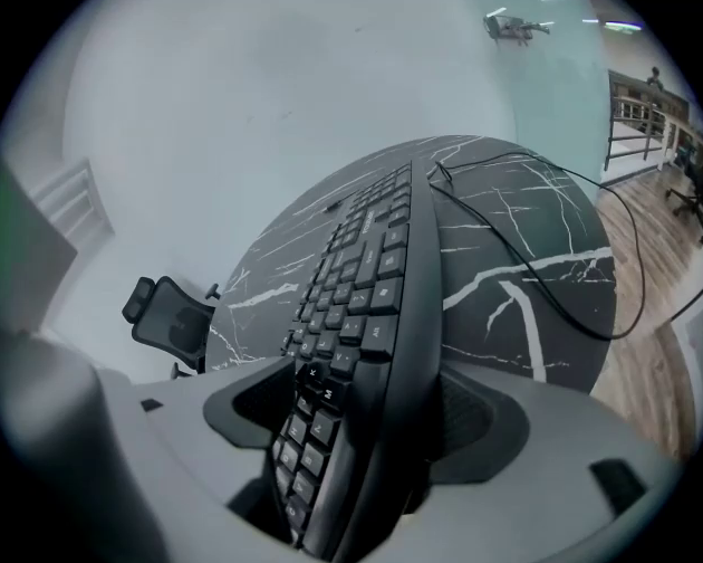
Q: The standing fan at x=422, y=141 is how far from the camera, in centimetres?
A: Standing fan not visible.
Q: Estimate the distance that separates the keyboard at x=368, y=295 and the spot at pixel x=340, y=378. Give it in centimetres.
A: 5.6 centimeters.
